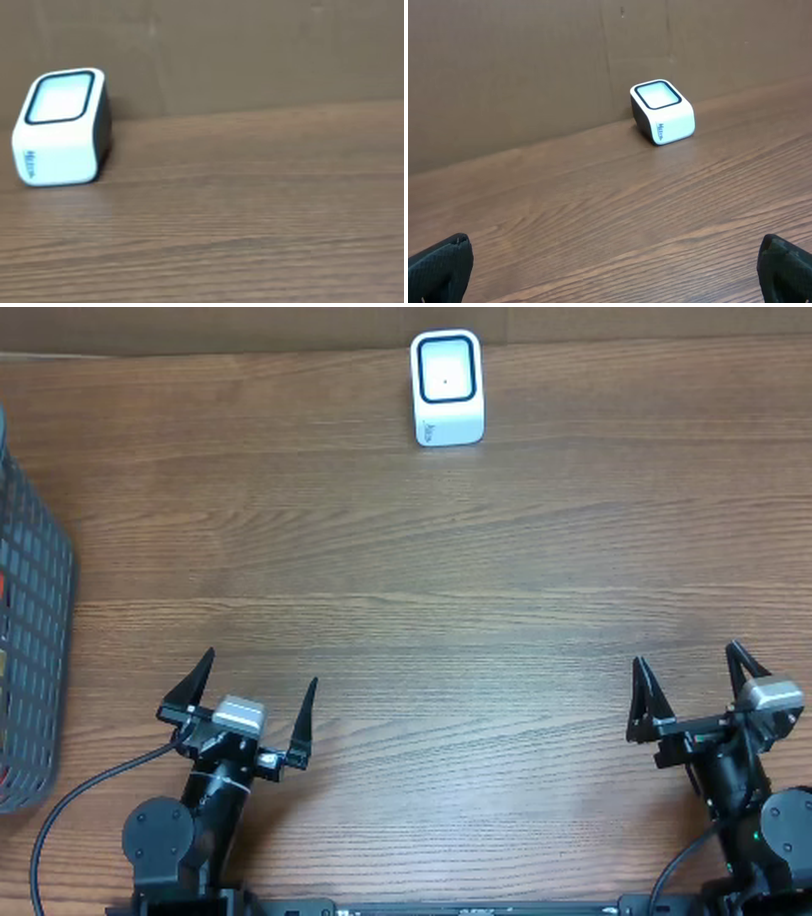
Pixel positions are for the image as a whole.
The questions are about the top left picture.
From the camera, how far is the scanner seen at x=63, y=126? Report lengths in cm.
That's 50.9 cm.
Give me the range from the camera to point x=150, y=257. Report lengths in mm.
Close to 405 mm.
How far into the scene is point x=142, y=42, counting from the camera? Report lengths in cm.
Looks like 62.0 cm.
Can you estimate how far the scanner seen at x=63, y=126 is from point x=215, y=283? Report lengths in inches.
~9.4 in
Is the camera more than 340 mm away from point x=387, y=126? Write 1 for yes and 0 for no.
1
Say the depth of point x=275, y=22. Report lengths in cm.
About 58.7 cm from the camera.
